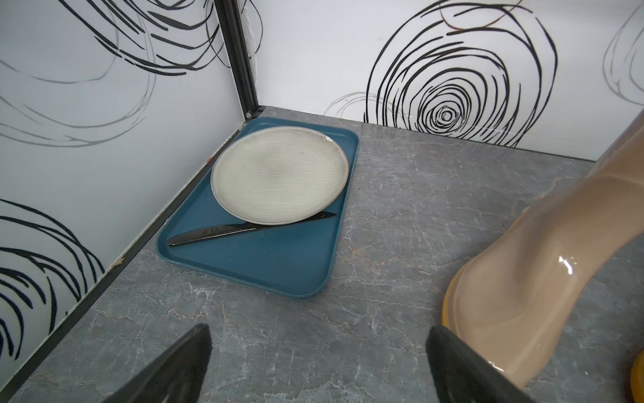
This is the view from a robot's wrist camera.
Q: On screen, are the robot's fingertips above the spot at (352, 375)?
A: Yes.
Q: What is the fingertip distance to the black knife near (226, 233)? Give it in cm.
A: My estimate: 23.1cm.
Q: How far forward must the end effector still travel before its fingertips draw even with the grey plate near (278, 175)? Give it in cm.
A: Something like 26.9cm.
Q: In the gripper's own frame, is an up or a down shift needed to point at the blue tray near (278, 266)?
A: For pointing at the blue tray near (278, 266), the required vertical shift in the tool frame is down.
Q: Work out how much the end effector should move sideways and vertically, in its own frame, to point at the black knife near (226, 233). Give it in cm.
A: It's 12.1cm left and 7.6cm down in the gripper's frame.
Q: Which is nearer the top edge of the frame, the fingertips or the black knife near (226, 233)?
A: The black knife near (226, 233) is nearer the top of the frame than the fingertips.
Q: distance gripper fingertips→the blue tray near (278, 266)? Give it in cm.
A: 18.2cm.
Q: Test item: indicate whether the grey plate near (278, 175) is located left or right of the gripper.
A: Confirmed: left.
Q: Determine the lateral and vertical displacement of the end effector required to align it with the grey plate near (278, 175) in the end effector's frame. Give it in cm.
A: To line the gripper up with the grey plate near (278, 175) in its own frame, it should move 6.4cm left and 3.3cm down.
